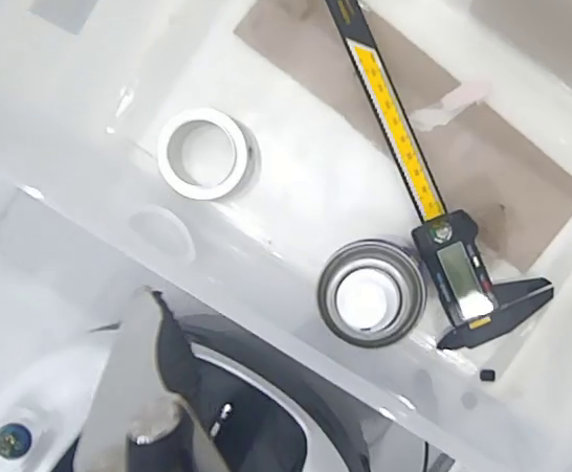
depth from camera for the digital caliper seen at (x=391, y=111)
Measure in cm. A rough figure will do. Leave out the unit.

27

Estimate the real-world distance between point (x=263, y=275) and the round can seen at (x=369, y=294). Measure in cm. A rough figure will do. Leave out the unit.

11

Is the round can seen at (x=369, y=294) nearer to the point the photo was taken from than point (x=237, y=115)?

yes

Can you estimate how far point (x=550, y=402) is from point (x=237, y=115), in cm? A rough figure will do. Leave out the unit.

23

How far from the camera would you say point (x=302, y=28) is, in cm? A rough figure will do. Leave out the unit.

29

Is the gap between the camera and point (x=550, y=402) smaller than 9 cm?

no

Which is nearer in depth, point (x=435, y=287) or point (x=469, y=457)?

point (x=469, y=457)

